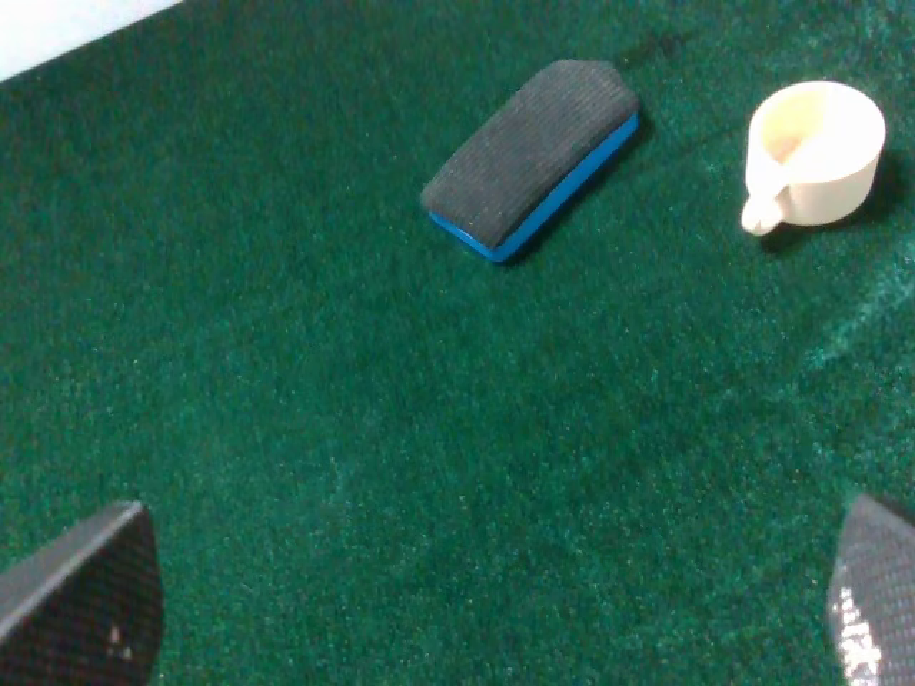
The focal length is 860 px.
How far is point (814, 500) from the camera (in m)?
0.325
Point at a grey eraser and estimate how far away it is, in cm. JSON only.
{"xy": [532, 159], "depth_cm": 40.8}
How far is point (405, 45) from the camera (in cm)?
50.2
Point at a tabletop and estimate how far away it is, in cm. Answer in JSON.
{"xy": [359, 430], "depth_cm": 38.1}
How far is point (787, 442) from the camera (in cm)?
33.8
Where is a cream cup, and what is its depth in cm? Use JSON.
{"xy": [811, 152], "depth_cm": 39.1}
